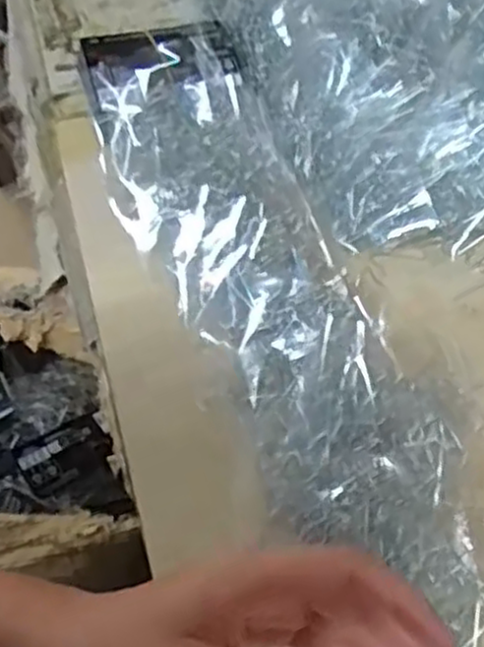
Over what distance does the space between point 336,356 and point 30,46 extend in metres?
0.341

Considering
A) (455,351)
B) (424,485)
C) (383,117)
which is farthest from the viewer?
(383,117)

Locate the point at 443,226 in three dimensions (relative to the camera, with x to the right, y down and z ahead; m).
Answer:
(0.119, -0.058, 0.441)

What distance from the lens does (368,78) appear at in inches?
18.52

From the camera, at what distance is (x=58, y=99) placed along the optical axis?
502 mm

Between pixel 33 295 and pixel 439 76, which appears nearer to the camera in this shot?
pixel 439 76

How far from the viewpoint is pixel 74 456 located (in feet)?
1.715

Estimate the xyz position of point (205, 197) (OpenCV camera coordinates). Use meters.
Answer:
(-0.021, -0.071, 0.427)

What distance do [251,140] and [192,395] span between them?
160 millimetres

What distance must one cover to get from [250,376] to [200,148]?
14.4cm

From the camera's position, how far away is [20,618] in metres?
0.289

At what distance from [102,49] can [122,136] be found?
68 mm

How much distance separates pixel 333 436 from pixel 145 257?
0.494 ft

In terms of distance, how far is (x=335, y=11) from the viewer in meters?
0.496

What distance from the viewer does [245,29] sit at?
0.489 metres

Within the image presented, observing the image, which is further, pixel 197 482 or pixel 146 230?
pixel 146 230

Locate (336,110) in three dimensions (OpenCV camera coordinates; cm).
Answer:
(5.9, -13.3, 46.7)

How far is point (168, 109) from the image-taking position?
0.455 metres

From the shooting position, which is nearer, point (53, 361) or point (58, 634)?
point (58, 634)

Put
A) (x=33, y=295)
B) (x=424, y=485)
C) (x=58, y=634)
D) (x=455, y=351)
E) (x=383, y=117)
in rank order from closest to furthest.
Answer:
(x=58, y=634), (x=424, y=485), (x=455, y=351), (x=383, y=117), (x=33, y=295)

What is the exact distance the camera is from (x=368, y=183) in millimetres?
447

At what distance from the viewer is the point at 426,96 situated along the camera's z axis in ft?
1.528

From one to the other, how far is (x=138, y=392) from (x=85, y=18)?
1.015 ft
